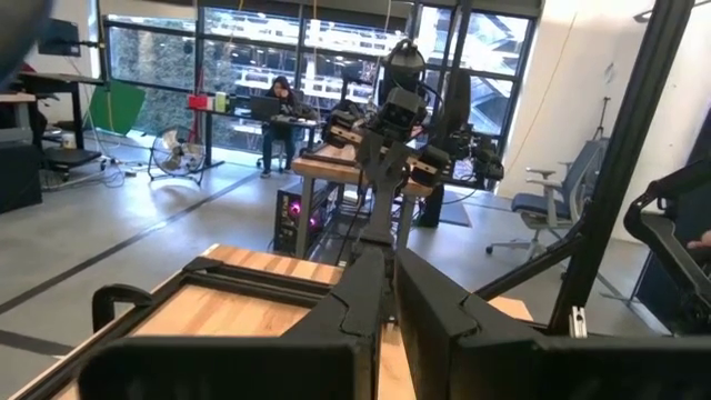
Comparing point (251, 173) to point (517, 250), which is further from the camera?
point (251, 173)

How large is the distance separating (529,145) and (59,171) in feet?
15.185

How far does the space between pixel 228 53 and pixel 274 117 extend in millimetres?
1238

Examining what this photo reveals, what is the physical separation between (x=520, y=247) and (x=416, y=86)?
2.860 meters

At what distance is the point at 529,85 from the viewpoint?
143.77 inches

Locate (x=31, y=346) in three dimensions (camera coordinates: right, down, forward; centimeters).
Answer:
(-140.0, 61.3, 153.0)

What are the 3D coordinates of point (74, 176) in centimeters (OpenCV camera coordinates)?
(-274.4, -26.5, 345.3)

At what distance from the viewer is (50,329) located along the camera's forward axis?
163.4 cm

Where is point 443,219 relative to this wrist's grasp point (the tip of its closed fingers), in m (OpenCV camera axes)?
(0.846, 0.141, 3.477)

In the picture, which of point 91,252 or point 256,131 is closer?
point 91,252

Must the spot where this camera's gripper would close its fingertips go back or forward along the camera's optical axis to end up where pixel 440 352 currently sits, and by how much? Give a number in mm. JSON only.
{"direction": "back", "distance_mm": 43}

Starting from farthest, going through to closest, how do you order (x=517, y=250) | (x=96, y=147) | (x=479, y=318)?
(x=96, y=147) > (x=517, y=250) > (x=479, y=318)

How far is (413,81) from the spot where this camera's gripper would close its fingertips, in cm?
49.0

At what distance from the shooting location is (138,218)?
2885mm

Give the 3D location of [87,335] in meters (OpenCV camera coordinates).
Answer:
(-1.237, 0.601, 1.626)

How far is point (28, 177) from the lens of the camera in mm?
2775

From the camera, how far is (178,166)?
3.945 meters

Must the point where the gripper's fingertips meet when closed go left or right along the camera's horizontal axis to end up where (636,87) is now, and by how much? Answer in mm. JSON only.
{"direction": "right", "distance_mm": 400}

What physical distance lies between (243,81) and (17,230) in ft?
8.707

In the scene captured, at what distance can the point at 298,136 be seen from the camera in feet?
13.250

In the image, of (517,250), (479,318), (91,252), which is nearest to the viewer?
(479,318)

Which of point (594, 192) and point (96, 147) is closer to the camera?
point (594, 192)

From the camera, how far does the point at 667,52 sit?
1.638ft

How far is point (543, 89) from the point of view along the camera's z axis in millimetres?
3625

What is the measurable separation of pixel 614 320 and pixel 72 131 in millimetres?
4976

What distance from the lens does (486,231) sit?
3508 mm

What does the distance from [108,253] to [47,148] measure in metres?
2.000
